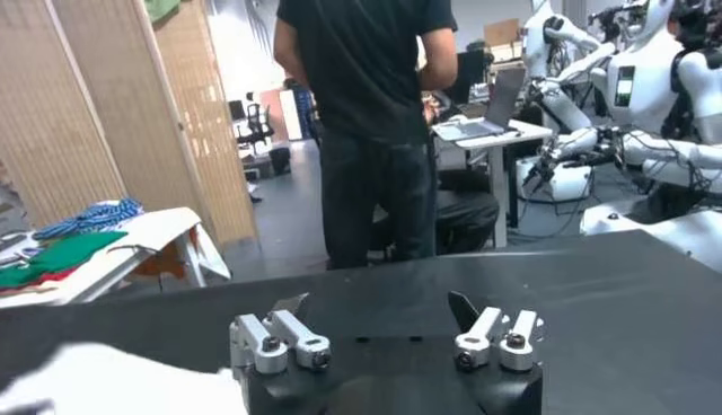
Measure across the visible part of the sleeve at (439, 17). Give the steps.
True size ≈ 9.1 cm
Opposite edges: (421, 17), (454, 17)
Apparent size = 454 - 421 = 33 px
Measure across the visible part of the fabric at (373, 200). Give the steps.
True size ≈ 35.7 cm
Opposite edges: (323, 200), (433, 200)
Apparent size = 433 - 323 = 110 px
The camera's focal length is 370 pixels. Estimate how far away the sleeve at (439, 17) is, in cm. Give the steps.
Depth = focal length · true size / apparent size = 370 · 9.1 / 33 = 102.0 cm
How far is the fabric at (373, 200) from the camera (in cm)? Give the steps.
Depth = focal length · true size / apparent size = 370 · 35.7 / 110 = 120.1 cm
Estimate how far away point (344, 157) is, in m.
1.121
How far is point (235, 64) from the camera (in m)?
5.929
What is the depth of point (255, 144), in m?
6.373
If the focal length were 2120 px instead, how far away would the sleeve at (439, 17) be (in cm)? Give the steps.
Depth = focal length · true size / apparent size = 2120 · 9.1 / 33 = 584.6 cm
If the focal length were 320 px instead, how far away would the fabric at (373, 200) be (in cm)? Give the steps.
Depth = focal length · true size / apparent size = 320 · 35.7 / 110 = 103.9 cm
